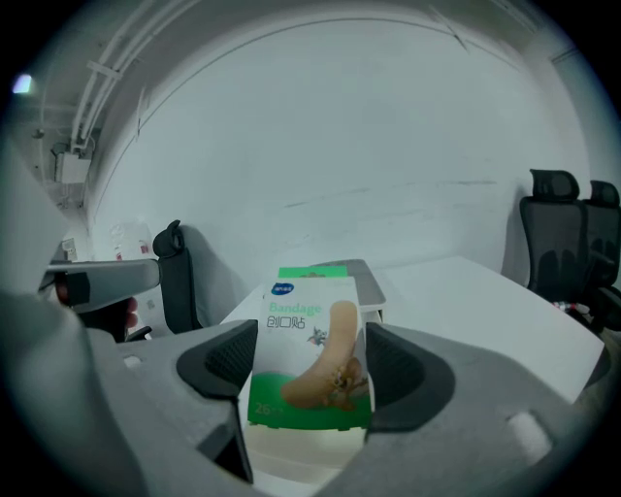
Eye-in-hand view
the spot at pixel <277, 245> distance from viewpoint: 61.6 cm
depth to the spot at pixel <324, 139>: 48.6 cm
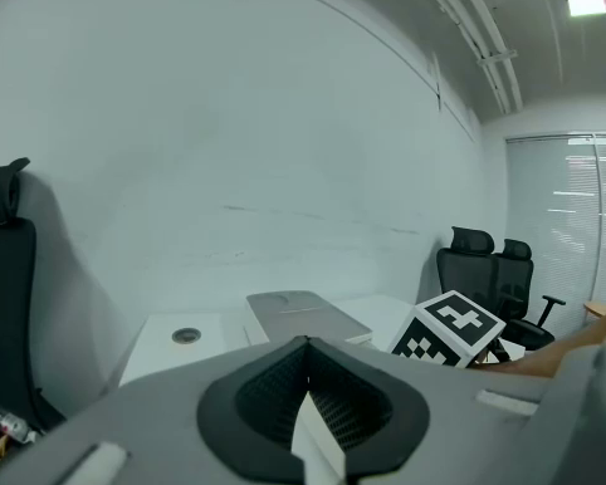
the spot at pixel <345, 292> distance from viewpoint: 75.9 cm
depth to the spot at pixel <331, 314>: 40.7 cm
